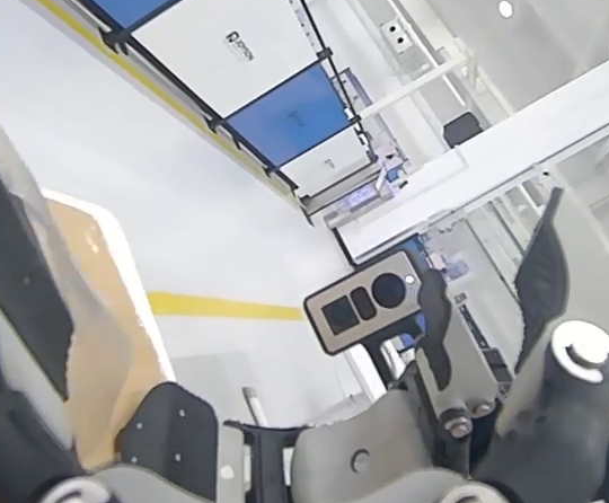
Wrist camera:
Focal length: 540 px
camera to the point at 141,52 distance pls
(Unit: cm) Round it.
Around 313 cm.
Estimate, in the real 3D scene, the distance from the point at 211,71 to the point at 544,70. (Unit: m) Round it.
Around 4.38 m.
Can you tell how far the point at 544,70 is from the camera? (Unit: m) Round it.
Around 6.15 m.
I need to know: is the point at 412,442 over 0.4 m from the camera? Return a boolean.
False
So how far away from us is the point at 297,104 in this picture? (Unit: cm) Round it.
Around 436 cm.
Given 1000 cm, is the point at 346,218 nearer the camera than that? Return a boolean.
True
